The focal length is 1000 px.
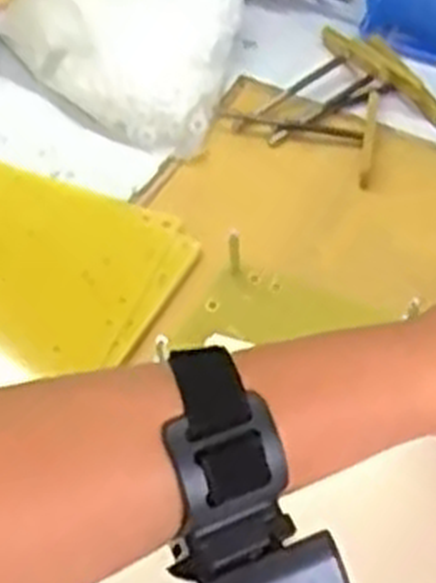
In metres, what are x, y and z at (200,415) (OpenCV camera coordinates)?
(-0.006, 0.039, 0.329)

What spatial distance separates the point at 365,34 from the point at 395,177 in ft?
0.368

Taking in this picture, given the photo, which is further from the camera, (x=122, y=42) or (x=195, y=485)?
(x=122, y=42)

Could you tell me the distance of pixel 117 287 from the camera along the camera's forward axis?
50.0 cm

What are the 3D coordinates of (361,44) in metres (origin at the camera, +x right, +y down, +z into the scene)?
(0.086, -0.148, 0.589)

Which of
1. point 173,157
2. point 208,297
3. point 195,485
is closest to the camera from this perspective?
point 195,485

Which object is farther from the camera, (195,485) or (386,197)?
(386,197)

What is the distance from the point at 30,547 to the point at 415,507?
166mm

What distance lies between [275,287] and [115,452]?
0.641 ft

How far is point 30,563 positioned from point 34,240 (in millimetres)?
222

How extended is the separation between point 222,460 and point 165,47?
295mm

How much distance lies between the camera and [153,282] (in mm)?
503

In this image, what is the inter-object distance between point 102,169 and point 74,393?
25.6cm

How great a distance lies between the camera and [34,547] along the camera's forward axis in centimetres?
31.8

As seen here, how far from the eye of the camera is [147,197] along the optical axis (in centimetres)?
54.9

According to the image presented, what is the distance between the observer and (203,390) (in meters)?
0.337

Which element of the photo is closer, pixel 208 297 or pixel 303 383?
pixel 303 383

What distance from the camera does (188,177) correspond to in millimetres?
553

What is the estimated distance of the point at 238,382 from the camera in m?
0.336

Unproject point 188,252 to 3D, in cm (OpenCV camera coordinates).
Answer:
(-1.5, -2.0, 51.4)

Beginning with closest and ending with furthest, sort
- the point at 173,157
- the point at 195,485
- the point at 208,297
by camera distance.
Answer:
the point at 195,485
the point at 208,297
the point at 173,157

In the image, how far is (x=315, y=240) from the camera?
521 mm

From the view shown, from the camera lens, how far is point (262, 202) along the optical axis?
0.535m
